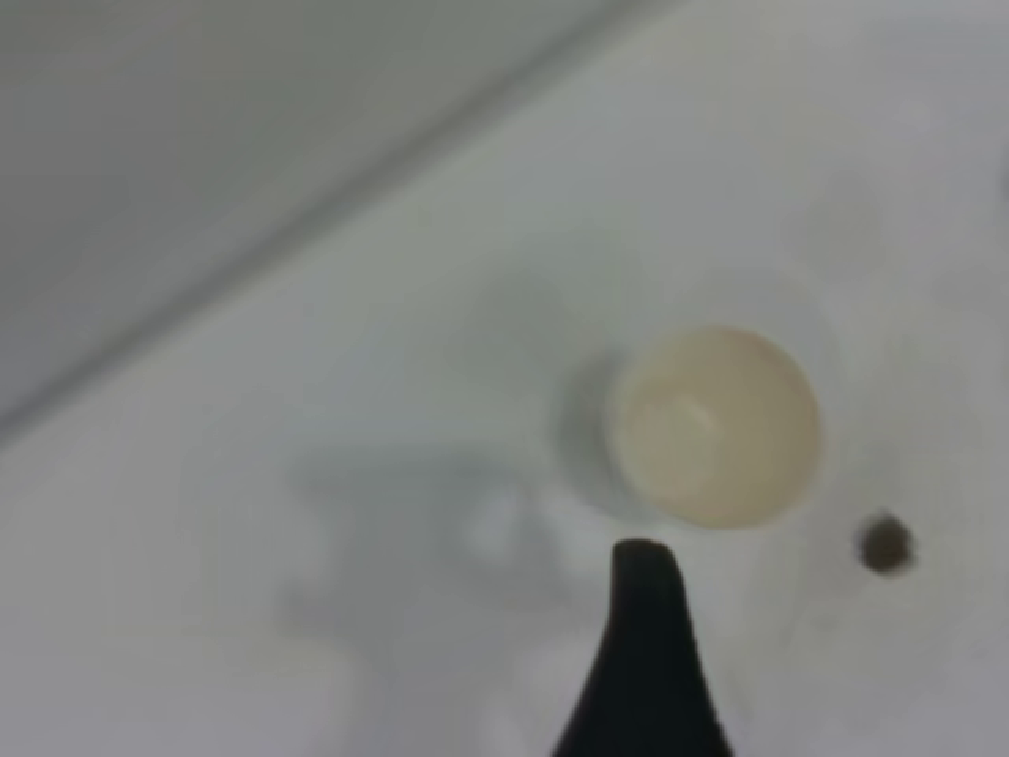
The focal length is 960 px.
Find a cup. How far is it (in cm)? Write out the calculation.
Position in the image: (716, 426)
Endpoints: (610, 455), (816, 404)
Span in the image = sqrt((816 - 610)**2 + (455 - 404)**2) = 212 px
True span ~ 11.7 cm
Depth = focal length * true span / span in the image = 960 * 11.7 / 212 = 53.0 cm
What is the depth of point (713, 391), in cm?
53.4
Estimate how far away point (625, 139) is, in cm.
55.6
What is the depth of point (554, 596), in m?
0.518
